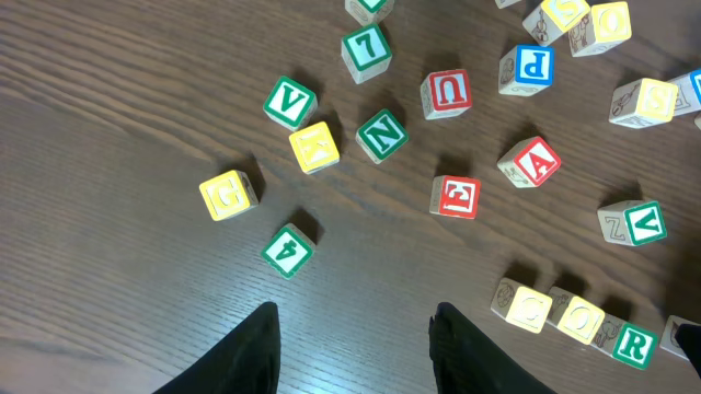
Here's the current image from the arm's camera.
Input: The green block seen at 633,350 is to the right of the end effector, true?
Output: yep
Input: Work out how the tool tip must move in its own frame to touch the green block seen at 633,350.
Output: right: 22.0 cm / down: 15.7 cm / forward: 12.4 cm
